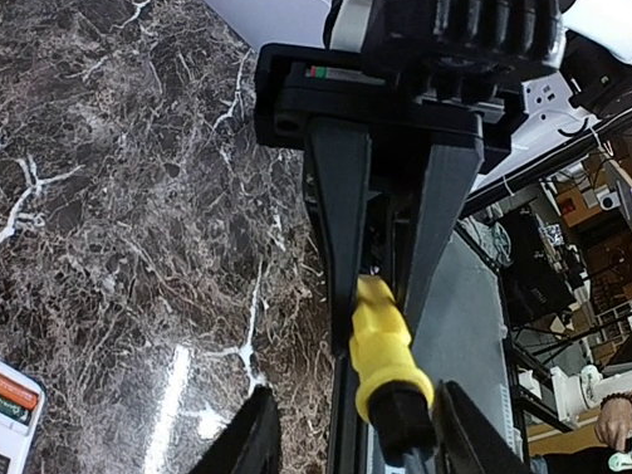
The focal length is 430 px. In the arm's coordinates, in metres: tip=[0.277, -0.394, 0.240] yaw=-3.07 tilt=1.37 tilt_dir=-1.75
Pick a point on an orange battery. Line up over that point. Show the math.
Orange battery: pixel (19, 394)
Going straight down, the gripper lands at: (358, 404)
Offset right in the picture: about -0.044 m
Offset up in the picture: about 0.012 m
Picture right, in the arm's axes = (cos(yaw), sin(yaw)) = (cos(-3.07), sin(-3.07)) = (-0.997, -0.072)
Picture up, in the arm's axes = (-sin(yaw), cos(yaw)) = (0.072, -0.997)
Move = offset right * picture right + offset up * picture up = -0.044 * (-0.997, -0.072) + 0.012 * (0.072, -0.997) = (0.045, -0.009) m
Target = tip + move = (0.277, -0.394) + (0.045, -0.009) = (0.322, -0.403) m
Distance to move = sqrt(0.045^2 + (-0.009)^2) = 0.046 m
Lined up before moving (within 0.02 m)? 0.046 >= 0.02, so no
